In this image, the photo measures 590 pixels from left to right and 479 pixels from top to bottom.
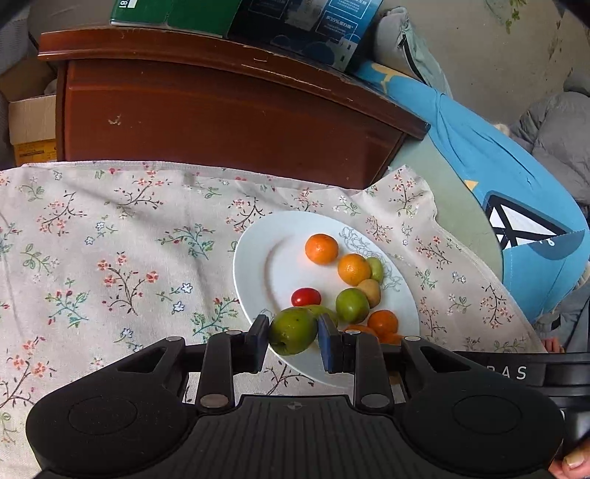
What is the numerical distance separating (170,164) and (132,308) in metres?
0.174

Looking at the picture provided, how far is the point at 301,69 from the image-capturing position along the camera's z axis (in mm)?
227

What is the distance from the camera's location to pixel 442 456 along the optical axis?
1.50 inches

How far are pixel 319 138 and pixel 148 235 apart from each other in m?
0.230

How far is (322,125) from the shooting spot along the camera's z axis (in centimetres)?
30.6

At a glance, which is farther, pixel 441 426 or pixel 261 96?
pixel 261 96

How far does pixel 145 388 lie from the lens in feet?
0.195

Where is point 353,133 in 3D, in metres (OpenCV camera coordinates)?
(0.075, -0.158, 0.331)

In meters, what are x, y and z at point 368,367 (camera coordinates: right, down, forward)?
(0.022, 0.035, 0.078)

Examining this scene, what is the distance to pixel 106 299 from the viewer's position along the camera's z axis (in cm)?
16.7

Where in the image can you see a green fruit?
(292, 330)

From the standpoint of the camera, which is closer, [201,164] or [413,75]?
[201,164]

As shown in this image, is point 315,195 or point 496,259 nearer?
point 496,259

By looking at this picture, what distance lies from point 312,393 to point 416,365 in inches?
5.35

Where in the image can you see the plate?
[254,258]

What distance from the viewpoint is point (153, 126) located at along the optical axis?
233 mm

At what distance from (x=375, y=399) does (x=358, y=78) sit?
1.749 ft

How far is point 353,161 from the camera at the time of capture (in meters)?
0.372

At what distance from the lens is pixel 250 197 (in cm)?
29.7
